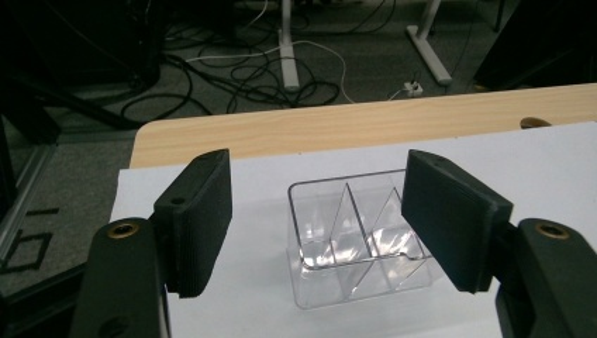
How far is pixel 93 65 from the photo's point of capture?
47.67 inches

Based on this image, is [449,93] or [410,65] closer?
[449,93]

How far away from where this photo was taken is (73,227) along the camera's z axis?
962 mm

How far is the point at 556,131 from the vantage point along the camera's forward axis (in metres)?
0.394

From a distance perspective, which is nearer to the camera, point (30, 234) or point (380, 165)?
point (380, 165)

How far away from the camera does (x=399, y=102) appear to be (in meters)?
0.454

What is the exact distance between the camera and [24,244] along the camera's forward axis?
0.925 metres

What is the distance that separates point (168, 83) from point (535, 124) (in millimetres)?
1379

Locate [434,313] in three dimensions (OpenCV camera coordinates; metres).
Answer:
(0.117, 0.124, 0.261)

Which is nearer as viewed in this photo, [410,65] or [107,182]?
[107,182]

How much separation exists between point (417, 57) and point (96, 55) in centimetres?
147.3

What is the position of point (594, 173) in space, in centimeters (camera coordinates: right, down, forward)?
(34.7, 0.6, 35.5)

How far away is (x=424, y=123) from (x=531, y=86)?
116.0cm

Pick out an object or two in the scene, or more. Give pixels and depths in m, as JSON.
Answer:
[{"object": "box", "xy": [359, 238], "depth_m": 0.296}]

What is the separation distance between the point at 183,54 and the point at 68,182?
31.92 inches

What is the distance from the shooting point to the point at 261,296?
0.263 meters

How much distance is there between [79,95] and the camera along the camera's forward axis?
131.0 cm

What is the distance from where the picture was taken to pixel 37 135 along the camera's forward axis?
1.102m
